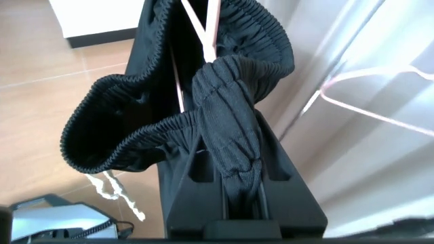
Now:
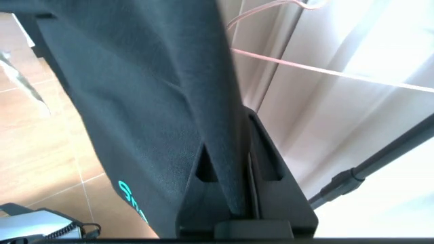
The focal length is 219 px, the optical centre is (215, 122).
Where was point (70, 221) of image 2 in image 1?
[107, 218]
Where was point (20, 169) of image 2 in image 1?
[53, 158]
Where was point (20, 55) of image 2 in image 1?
[55, 46]
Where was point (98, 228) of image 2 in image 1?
[132, 226]
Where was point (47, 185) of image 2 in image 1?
[78, 177]
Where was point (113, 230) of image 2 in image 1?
[139, 227]
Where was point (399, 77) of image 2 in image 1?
out of view
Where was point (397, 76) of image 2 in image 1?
out of view
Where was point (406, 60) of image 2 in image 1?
out of view
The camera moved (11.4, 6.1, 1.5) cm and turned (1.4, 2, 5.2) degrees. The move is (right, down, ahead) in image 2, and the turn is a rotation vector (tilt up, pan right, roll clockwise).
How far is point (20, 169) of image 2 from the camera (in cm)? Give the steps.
Match in image 1: (53, 158)
Lens distortion: too large to triangulate
Estimated depth ≈ 106.2 cm
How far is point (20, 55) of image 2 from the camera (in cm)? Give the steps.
Match in image 1: (55, 46)
Lens distortion: too large to triangulate
Estimated depth ≈ 150.6 cm
